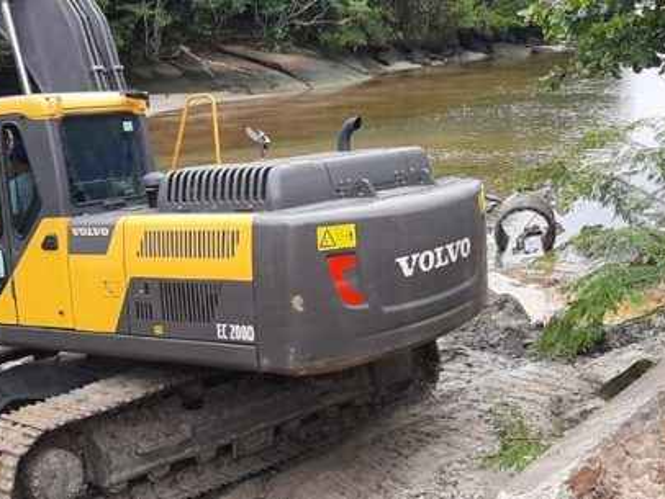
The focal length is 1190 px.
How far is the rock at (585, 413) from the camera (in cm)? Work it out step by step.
Opposite edges: (562, 427), (603, 400)
Physical span ≈ 25.6 cm
Apparent span = √((603 − 562)² + (427 − 400)²) = 49 px
Distance from the camera = focal length × physical span / apparent span = 1190 × 25.6 / 49 = 621.7 cm
